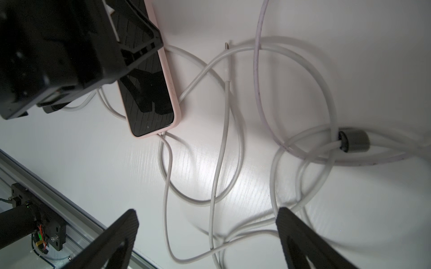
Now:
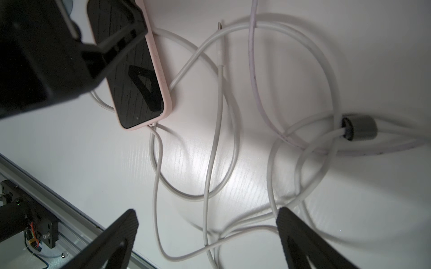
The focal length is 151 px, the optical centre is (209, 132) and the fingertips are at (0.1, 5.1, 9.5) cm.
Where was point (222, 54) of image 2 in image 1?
[229, 71]
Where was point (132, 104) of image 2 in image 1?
[142, 114]
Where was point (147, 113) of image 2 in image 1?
[157, 122]
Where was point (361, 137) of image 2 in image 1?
[355, 149]
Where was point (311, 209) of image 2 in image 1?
[311, 214]
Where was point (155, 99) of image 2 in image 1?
[166, 110]
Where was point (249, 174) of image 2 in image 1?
[252, 181]
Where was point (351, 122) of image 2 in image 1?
[346, 136]
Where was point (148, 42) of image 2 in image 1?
[160, 57]
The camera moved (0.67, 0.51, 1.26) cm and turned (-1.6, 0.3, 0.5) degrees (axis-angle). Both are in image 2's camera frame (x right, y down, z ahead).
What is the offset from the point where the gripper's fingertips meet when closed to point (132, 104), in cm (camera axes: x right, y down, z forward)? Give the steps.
Match in image 1: (142, 114)
Lens distortion: small
Corrected for the turn = (142, 114) rotated by (1.6, -0.3, -0.5) degrees = (141, 110)
Shift in x = 141 - 132 = 9 px, too small to triangulate
Depth by eye ≈ 17.9 cm
Right of the camera ≈ -9.1 cm
Down from the camera ≈ -3.0 cm
Offset = (right, down, depth) - fingertips = (-9.1, -3.0, 17.9) - (0.1, 5.1, 9.5) = (-9.2, -8.1, 8.4) cm
Would the fingertips close on that exact spot? no
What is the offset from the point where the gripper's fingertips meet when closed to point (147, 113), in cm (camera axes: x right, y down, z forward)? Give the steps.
Match in image 1: (157, 122)
Lens distortion: small
Corrected for the turn = (157, 122) rotated by (1.6, -0.3, -0.5) degrees = (156, 118)
Shift in x = 156 - 147 = 9 px, too small to triangulate
Depth by eye ≈ 17.3 cm
Right of the camera ≈ -7.0 cm
Down from the camera ≈ -2.0 cm
Offset = (right, down, depth) - fingertips = (-7.0, -2.0, 17.3) - (0.1, 5.1, 9.5) = (-7.1, -7.1, 7.8) cm
Would the fingertips close on that exact spot? no
